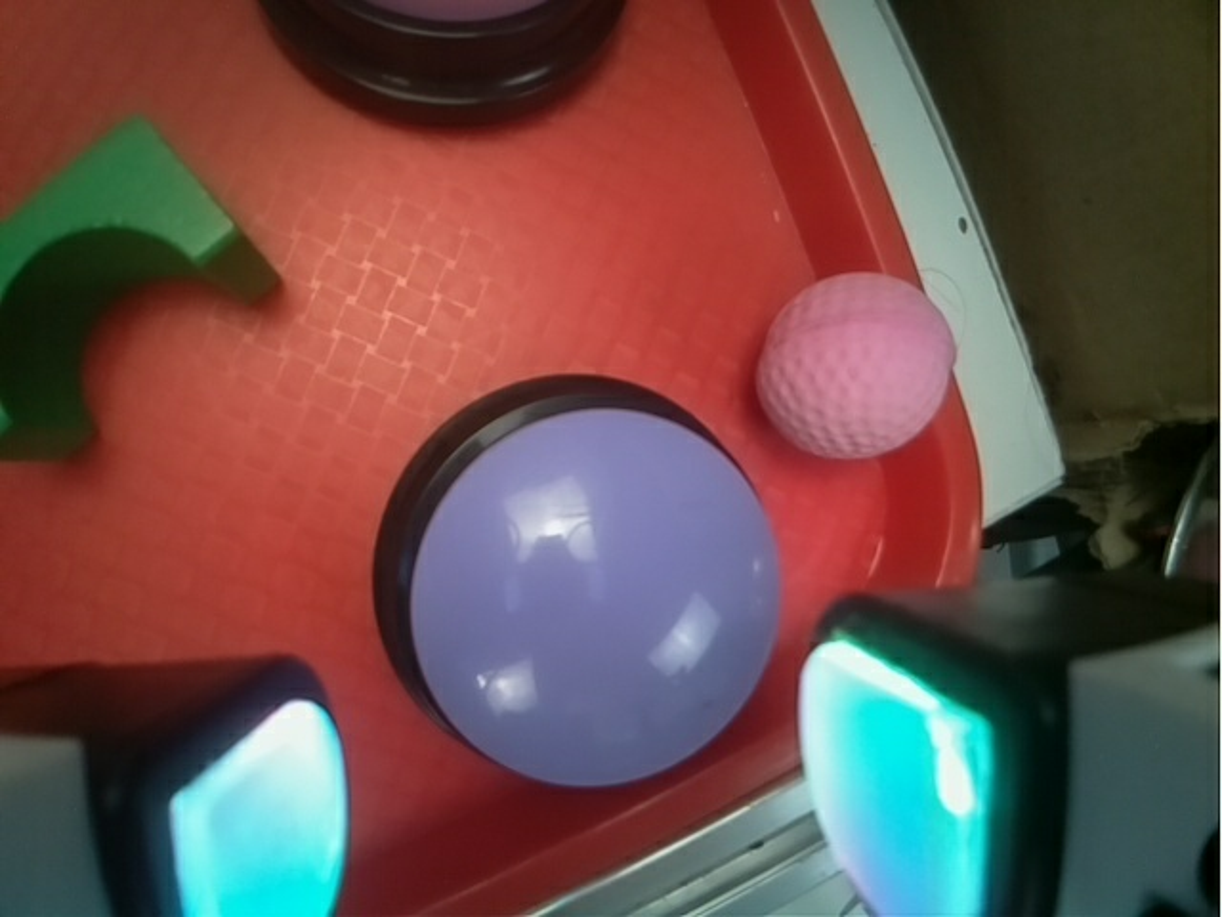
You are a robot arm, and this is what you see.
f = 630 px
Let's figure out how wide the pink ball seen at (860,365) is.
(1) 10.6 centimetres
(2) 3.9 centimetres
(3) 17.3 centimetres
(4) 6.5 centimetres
2
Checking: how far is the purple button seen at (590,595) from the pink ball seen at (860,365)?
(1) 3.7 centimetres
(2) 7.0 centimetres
2
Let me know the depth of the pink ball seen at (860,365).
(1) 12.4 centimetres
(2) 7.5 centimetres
1
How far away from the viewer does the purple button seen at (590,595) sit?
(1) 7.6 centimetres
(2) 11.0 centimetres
2
